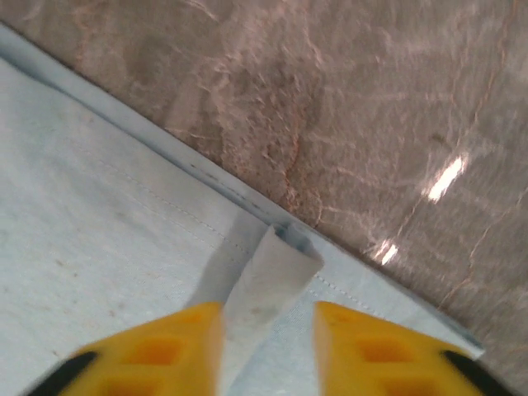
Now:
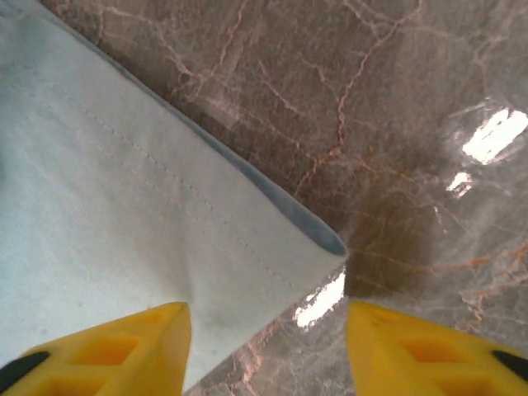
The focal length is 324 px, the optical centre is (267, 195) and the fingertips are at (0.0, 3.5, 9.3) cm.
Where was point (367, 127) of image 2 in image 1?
[487, 266]
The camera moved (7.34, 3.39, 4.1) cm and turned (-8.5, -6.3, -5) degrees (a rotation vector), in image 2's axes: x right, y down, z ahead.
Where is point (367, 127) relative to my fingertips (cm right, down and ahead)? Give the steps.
Match in image 1: (487, 266)
Lens distortion: small
Corrected for the turn = (487, 266) rotated by (8.5, 6.3, 5) degrees = (531, 242)
Parallax in x = 531 - 367 = 164 px
Pixels from centre = 531 - 267 = 264 px
Depth = (focal length × move right - pixels from centre × move ahead) / parallax = (324 × 7.34 - 264 × 4.1) / 164 = (2378.16 - 1082.4) / 164 = 1295.76 / 164 = 7.9 cm
Right of the camera = (x - centre x) × depth / focal length = (367 - 267) × 7.9 / 324 = 2.4 cm
Down from the camera = (y - centre y) × depth / focal length = (127 - 195) × 7.9 / 324 = -1.7 cm
Offset = (right, down, depth) - fingertips = (2.4, -1.7, 7.9) - (0.0, 3.5, 9.3) = (2.4, -5.2, -1.4) cm
If I closed now, would that point be between the fingertips? no
